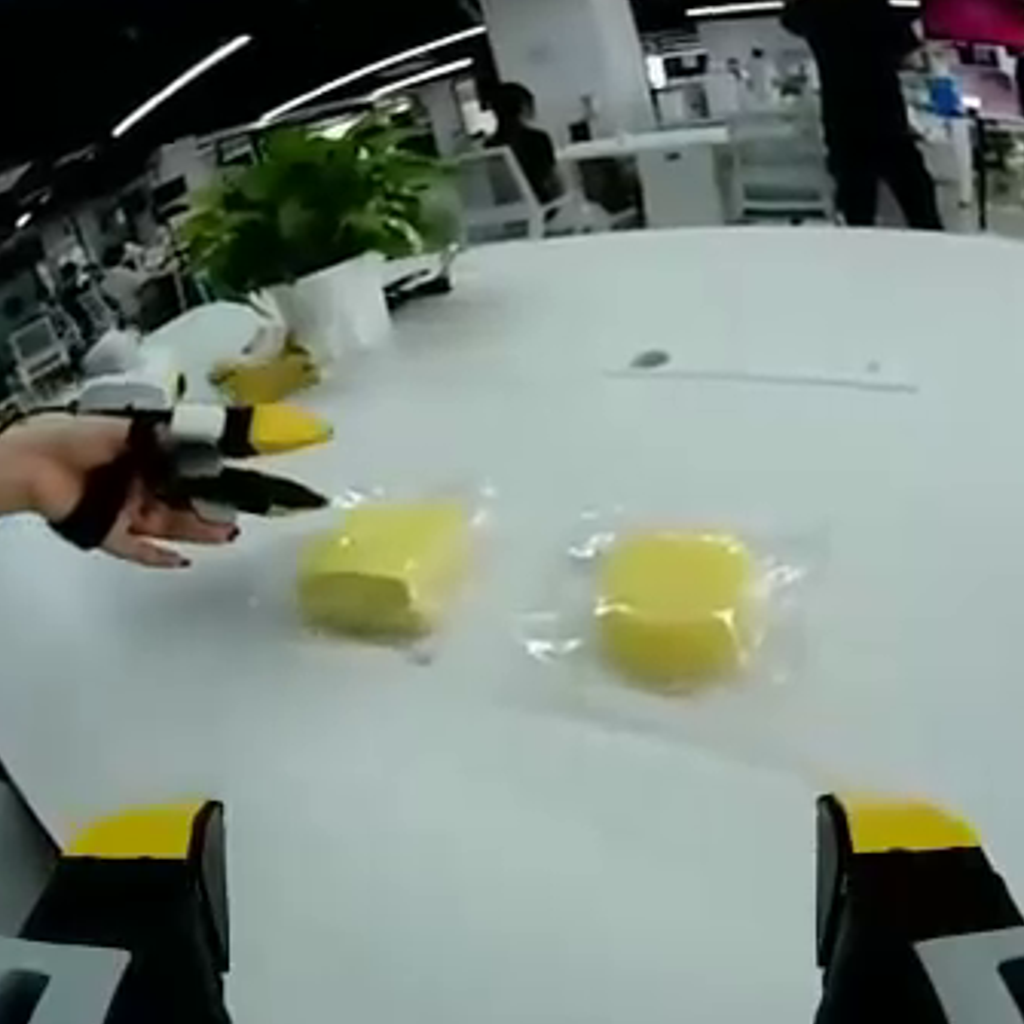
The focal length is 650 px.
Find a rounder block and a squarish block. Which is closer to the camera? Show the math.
Rounder block: pixel (677, 603), depth: about 29.0 cm
Squarish block: pixel (386, 563), depth: about 36.1 cm
Comparison: 29.0 < 36.1
Closer: rounder block
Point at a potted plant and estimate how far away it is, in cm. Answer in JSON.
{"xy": [319, 230], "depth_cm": 71.0}
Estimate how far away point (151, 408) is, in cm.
37.0
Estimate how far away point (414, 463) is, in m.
0.54
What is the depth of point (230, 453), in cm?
37.5
